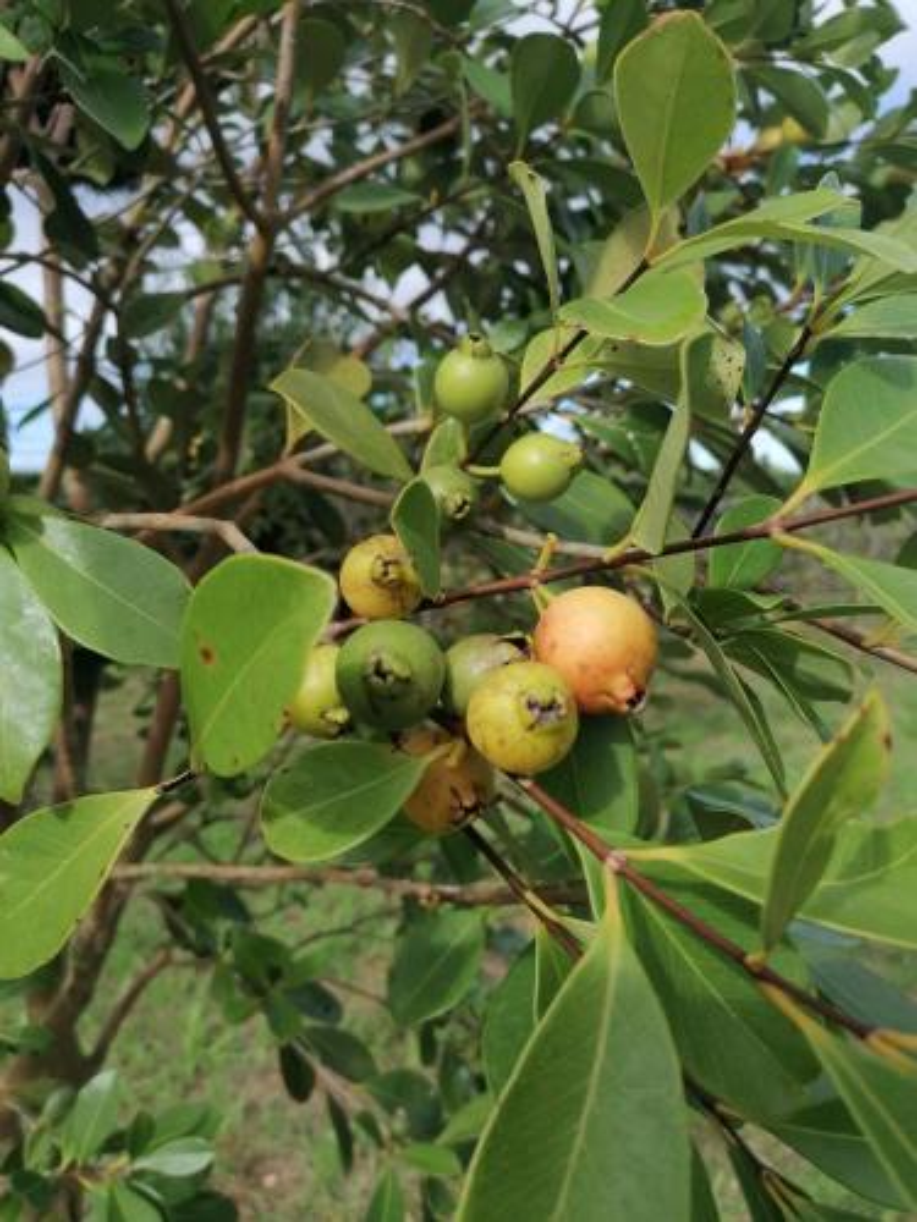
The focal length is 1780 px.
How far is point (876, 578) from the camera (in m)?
0.431
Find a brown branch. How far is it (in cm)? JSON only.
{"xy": [338, 881], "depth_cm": 70.5}
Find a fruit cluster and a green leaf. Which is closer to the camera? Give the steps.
Fruit cluster: at (480, 668), depth ≈ 45.2 cm
Green leaf: at (825, 812), depth ≈ 35.4 cm
Compare the depths: 35.4 < 45.2
Closer to the camera: green leaf
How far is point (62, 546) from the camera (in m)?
0.452
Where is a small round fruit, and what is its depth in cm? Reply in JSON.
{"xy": [600, 648], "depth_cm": 43.6}
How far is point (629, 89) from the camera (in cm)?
43.7
